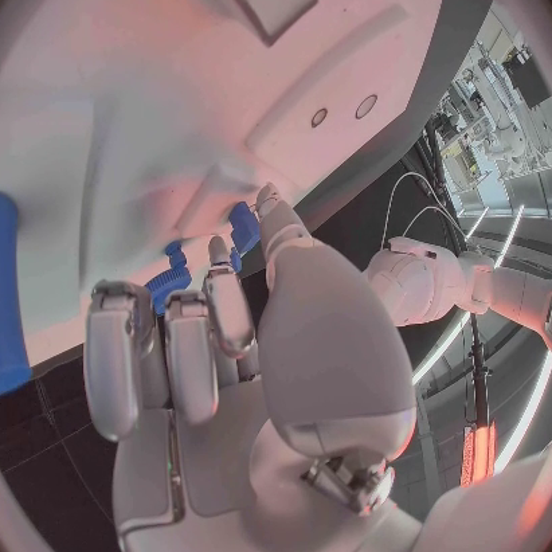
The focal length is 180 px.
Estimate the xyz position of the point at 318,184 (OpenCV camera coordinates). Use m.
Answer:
(0.058, -0.098, 0.228)

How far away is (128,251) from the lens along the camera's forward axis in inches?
3.61

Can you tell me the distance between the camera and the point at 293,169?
13.4cm

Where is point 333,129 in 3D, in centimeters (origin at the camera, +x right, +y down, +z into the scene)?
(4.4, -8.7, 11.5)

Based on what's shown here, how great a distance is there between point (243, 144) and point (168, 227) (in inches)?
2.56

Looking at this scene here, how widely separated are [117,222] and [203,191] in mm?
51

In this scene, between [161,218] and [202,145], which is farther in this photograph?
[161,218]

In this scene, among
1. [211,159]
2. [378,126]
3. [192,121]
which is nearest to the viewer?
[192,121]

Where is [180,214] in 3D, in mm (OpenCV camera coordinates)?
(-61, -32, 104)

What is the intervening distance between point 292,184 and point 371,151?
160mm

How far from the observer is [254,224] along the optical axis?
0.124 meters

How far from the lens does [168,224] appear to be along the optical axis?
10.4cm

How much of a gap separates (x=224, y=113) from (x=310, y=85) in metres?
0.044

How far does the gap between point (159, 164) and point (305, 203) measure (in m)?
0.233

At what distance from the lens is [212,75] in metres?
0.047

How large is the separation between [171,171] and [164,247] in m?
0.066

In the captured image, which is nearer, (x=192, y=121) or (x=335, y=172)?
(x=192, y=121)

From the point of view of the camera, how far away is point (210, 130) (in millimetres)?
68

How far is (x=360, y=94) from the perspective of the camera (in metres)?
0.090

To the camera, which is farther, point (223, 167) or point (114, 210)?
point (223, 167)

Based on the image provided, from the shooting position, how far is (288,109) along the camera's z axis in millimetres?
77

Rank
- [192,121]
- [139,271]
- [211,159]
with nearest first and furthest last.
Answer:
[192,121] → [211,159] → [139,271]

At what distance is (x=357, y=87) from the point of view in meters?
0.083
